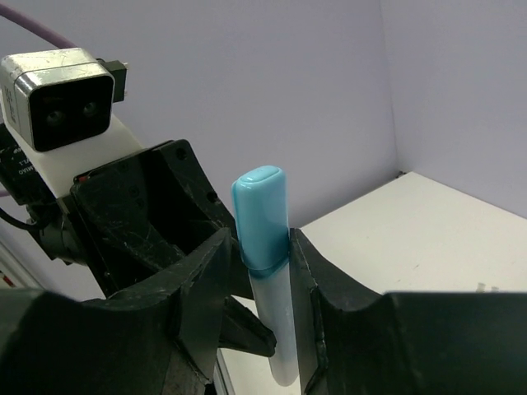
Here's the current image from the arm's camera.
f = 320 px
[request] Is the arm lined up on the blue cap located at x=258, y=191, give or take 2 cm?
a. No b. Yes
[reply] a.
